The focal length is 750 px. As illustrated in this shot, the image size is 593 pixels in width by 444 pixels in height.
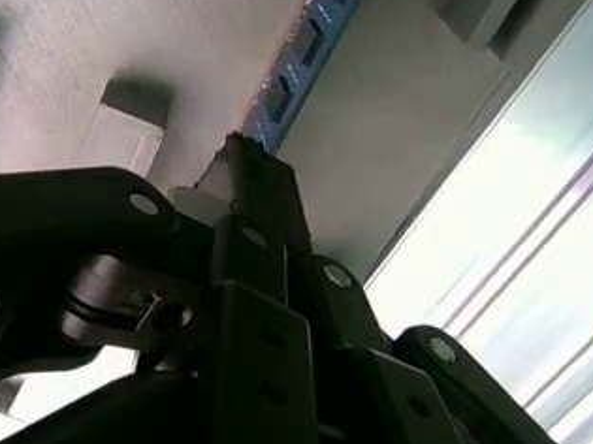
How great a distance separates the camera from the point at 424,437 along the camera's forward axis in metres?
0.093

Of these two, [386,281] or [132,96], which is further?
[386,281]

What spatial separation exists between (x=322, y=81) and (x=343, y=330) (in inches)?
3.69

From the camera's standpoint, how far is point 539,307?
243mm

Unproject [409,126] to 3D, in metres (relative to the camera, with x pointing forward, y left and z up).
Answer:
(0.202, -0.029, 0.025)

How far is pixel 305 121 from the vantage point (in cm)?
19.8

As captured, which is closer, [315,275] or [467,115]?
[315,275]

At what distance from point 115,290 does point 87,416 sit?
1.30 inches

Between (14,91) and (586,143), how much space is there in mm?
154

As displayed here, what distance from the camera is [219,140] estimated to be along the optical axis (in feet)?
0.649

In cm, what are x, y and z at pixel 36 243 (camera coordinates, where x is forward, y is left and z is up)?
(9.6, 3.5, -0.3)

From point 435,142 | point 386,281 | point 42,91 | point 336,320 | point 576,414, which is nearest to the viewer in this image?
point 336,320

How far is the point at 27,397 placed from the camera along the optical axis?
249mm

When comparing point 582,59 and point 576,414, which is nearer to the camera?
point 582,59

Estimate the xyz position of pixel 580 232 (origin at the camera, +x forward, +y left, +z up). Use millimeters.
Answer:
(230, -82, -3)

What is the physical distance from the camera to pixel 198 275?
117 millimetres

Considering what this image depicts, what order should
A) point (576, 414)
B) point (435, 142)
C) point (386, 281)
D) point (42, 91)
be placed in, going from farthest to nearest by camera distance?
point (576, 414)
point (386, 281)
point (435, 142)
point (42, 91)

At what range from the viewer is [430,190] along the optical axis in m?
0.218

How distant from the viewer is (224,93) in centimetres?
19.1

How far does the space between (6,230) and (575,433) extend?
0.783 ft

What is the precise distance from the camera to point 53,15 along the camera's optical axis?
176 mm

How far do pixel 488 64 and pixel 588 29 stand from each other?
0.026 meters

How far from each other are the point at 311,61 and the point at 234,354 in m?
0.091
